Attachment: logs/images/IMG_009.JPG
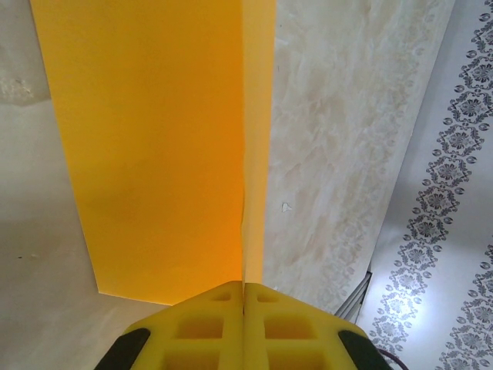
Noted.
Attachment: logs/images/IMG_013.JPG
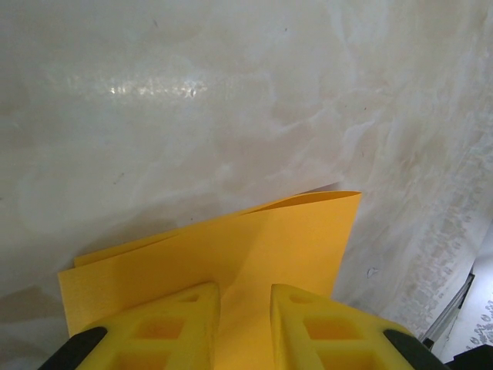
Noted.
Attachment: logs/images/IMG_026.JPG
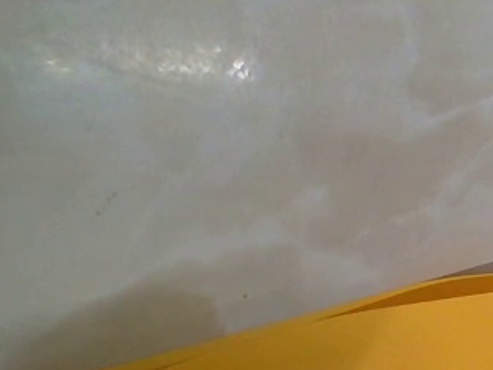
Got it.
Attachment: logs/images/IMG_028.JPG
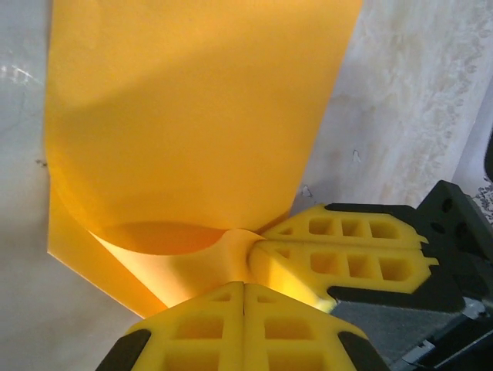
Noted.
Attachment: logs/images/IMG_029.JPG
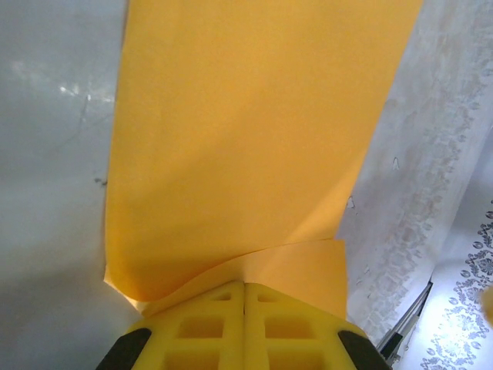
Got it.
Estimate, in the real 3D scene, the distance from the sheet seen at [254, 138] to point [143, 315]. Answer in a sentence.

As the crow flies, the sheet seen at [254, 138] to point [143, 315] is 0.049m.

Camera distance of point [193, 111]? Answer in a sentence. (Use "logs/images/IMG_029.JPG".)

Point [193, 111] lies at roughly 0.061m from the camera.

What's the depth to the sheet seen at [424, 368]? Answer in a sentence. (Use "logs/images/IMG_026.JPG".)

The sheet seen at [424, 368] is at a depth of 0.099m.

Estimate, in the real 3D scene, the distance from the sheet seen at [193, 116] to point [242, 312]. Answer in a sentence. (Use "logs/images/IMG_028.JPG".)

A string stretched from the sheet seen at [193, 116] to point [242, 312] would measure 0.053m.

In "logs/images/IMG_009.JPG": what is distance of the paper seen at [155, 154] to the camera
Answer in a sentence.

The z-distance from the camera to the paper seen at [155, 154] is 0.088m.

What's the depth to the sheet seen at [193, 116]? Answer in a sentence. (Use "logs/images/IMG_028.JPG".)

The range from the camera to the sheet seen at [193, 116] is 0.086m.

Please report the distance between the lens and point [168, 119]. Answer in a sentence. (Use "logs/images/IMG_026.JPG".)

Measured from the camera, point [168, 119] is 0.066m away.

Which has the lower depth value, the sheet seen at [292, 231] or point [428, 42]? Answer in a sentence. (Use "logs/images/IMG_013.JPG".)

In the depth comparison of the sheet seen at [292, 231] and point [428, 42], the closer one is the sheet seen at [292, 231].

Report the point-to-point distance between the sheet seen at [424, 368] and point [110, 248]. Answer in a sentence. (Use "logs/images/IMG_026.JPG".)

A string stretched from the sheet seen at [424, 368] to point [110, 248] would measure 0.059m.

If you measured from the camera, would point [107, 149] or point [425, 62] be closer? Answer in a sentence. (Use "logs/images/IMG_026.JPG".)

When point [107, 149] and point [425, 62] are compared by distance to the camera, the closer is point [107, 149].

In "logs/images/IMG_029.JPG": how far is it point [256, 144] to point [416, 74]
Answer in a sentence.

The distance from point [256, 144] to point [416, 74] is 0.117m.

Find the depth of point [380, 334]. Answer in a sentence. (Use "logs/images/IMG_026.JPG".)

From the look of it, point [380, 334] is 0.091m from the camera.

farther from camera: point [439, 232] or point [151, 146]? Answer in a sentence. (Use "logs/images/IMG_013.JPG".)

Of point [439, 232] and point [151, 146], the one with the larger depth is point [439, 232].

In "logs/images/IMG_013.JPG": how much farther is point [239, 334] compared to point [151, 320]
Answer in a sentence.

The front-to-back separation from point [151, 320] back to point [239, 334] is 0.037m.

